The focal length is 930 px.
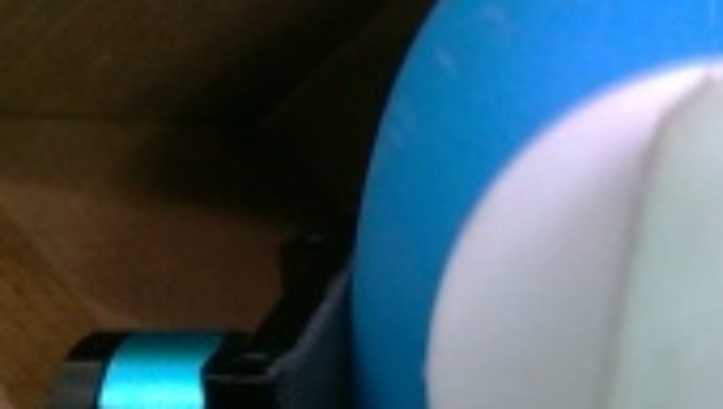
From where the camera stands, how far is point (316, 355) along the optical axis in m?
0.085

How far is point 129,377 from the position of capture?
87 millimetres

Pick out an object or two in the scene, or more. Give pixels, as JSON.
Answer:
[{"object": "white cap", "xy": [720, 372]}]

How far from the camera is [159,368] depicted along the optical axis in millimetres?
87

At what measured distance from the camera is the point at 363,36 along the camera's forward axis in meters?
0.250
